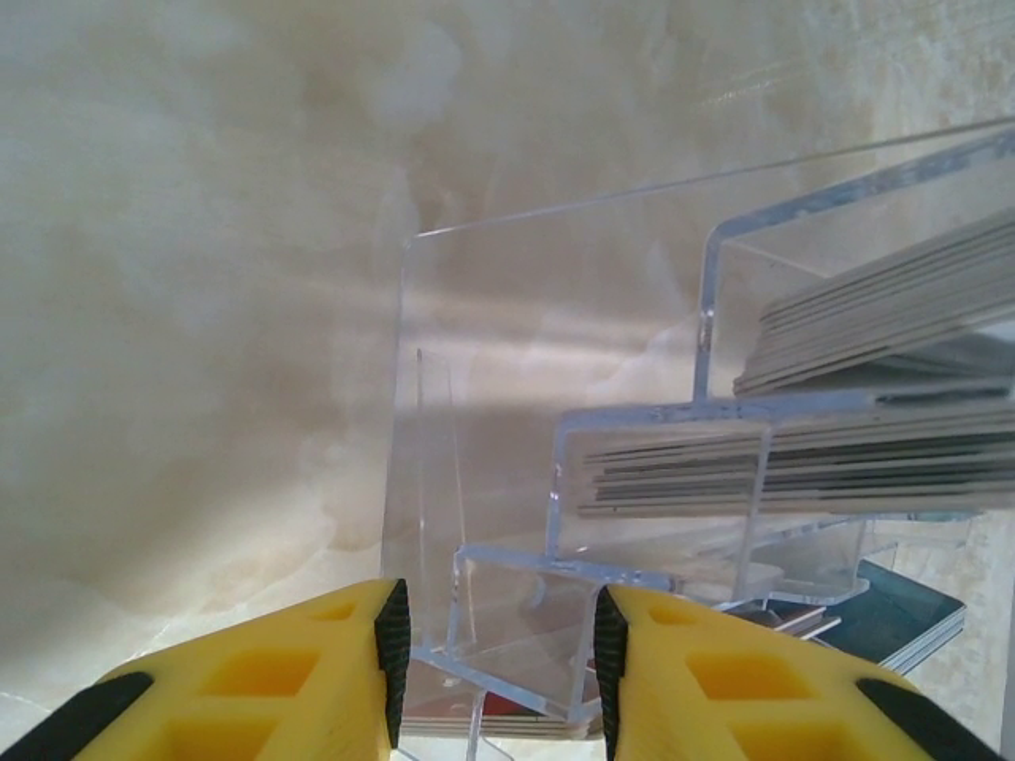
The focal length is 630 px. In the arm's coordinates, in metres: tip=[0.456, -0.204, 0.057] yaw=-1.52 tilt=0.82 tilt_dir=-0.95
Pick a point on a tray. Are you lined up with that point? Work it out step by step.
Tray: at (476, 319)
Where the gripper would land if lowered straight down: (367, 549)
Offset right in the picture ≈ 0.025 m
Offset up in the picture ≈ 0.046 m
Picture right, in the arm's axes = (cos(yaw), sin(yaw)) = (cos(-1.52), sin(-1.52)) = (0.051, -0.999)
Picture up, in the arm's axes = (-sin(yaw), cos(yaw)) = (0.999, 0.051)
Move = offset right * picture right + offset up * picture up = 0.025 * (0.051, -0.999) + 0.046 * (0.999, 0.051) = (0.047, -0.023) m
New position = tip + move = (0.456, -0.204) + (0.047, -0.023) = (0.503, -0.227) m
Distance to move = sqrt(0.047^2 + (-0.023)^2) = 0.052 m
Lined up (within 0.02 m)? 0.052 >= 0.02, so no
